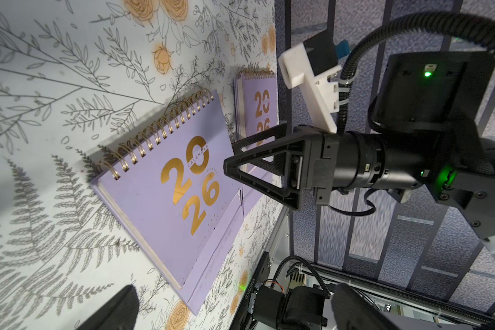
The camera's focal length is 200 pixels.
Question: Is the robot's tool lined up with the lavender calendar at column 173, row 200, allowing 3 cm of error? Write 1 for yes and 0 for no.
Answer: 0

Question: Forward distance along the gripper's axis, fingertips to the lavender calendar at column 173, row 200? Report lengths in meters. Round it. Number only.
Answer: 0.10

